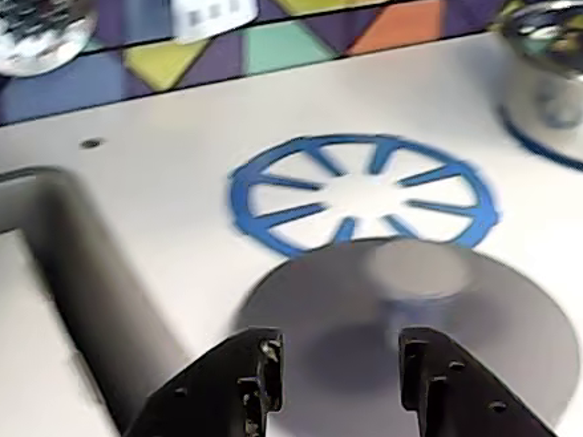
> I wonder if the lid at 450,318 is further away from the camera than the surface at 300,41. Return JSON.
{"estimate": false}
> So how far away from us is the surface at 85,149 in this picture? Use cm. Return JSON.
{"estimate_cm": 35.5}
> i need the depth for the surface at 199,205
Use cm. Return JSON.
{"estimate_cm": 31.1}
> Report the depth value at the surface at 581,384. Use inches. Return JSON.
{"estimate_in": 9.0}
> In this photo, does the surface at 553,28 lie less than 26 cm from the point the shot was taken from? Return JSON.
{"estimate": false}
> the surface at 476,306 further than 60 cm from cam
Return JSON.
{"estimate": false}
